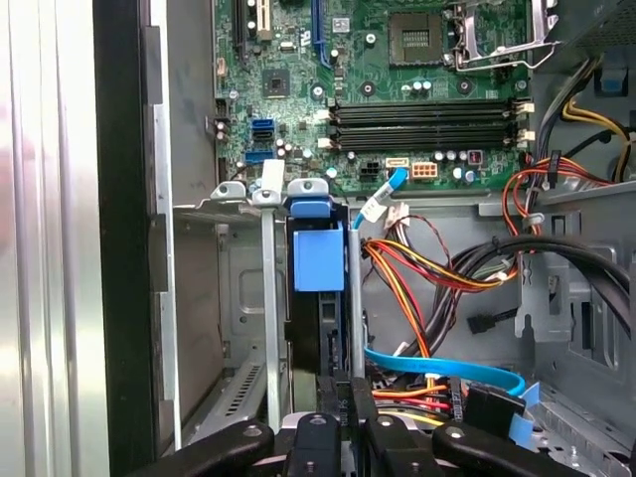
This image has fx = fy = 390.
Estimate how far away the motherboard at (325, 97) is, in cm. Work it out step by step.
Real size ≈ 24.6 cm
Endpoints: (215, 97), (528, 97)
Apparent size = 528 − 215 = 313 px
Distance from the camera = focal length × real size / apparent size = 390 × 24.6 / 313 = 30.7 cm
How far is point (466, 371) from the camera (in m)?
0.197
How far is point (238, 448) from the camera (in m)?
0.099
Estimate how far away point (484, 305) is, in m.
0.323
